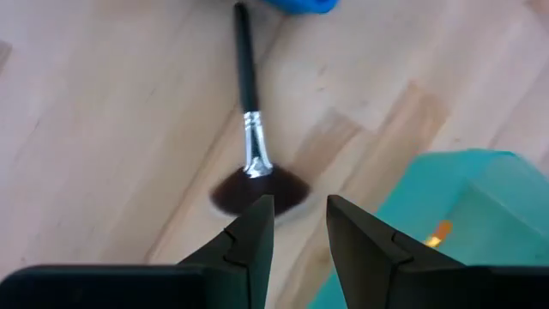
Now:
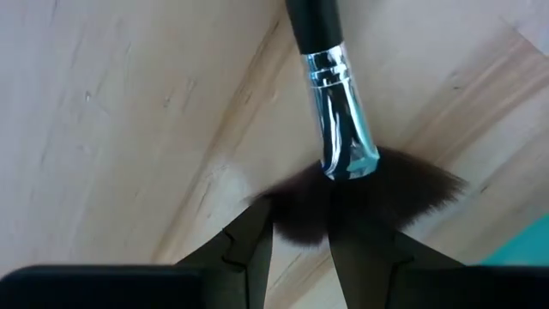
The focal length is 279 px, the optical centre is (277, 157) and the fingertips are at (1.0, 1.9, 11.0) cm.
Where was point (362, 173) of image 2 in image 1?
[261, 174]
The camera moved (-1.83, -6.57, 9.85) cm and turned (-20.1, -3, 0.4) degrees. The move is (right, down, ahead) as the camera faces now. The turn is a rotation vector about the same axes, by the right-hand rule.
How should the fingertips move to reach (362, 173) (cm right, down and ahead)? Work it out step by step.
Same point in image 1: (261, 174)
Lens distortion: small
Corrected for the turn = (261, 174) rotated by (20.1, 3, -0.4) degrees = (275, 74)
Parallax in y = 74 - 173 = -99 px
Pixels from centre = 74 - 157 = -83 px
Depth = (focal length * move down - pixels from centre * move ahead) / parallax = (279 * (-6.57) - (-83) * 9.85) / (-99) = (-1833.03 - (-817.55)) / (-99) = -1015.48 / (-99) = 10.3 cm
Right of the camera = (x - centre x) * depth / focal length = (362 - 277) * 10.3 / 279 = 3.1 cm
Down from the camera = (y - centre y) * depth / focal length = (173 - 157) * 10.3 / 279 = 0.6 cm
From the fingertips = (right, down, depth) - fingertips = (3.1, 0.6, 10.3) - (1.0, 1.9, 11.0) = (2.1, -1.3, -0.7) cm
Is that point where the fingertips would close? maybe
